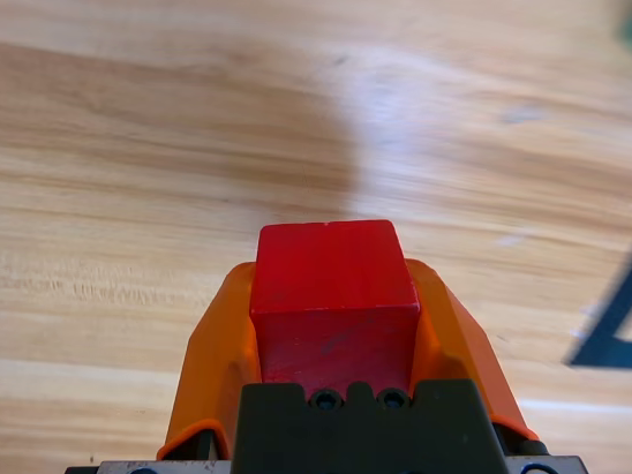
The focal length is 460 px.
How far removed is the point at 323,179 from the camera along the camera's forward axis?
0.18 m

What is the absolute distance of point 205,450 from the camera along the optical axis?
0.263 ft

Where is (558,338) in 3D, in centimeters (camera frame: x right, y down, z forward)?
(12.2, 5.1, 22.8)

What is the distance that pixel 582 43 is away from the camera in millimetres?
163

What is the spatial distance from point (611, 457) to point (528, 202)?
20.1 centimetres

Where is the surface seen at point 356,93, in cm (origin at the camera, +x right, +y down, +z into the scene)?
(1.4, -5.1, 16.3)

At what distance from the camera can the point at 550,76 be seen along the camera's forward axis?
6.57 inches

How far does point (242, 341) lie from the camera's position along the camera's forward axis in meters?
0.10

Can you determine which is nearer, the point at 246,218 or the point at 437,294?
the point at 437,294

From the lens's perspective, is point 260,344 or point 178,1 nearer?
point 260,344

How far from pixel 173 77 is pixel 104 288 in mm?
95

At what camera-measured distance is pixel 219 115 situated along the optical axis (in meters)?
0.16

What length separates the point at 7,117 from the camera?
0.508 ft

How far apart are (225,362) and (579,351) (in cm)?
21.0

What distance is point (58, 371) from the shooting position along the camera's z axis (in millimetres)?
210

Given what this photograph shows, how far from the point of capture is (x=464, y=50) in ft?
0.52

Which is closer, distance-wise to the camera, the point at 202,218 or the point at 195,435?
the point at 195,435

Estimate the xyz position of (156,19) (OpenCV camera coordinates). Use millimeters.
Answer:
(-52, -70, 146)

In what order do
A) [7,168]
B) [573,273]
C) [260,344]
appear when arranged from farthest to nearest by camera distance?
[573,273] > [7,168] > [260,344]

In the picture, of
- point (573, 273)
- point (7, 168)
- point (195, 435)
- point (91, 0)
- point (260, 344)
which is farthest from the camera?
point (573, 273)

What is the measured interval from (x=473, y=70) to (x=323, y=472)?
146mm

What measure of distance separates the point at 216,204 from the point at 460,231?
0.10 m

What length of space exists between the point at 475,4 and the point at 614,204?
10.5 cm
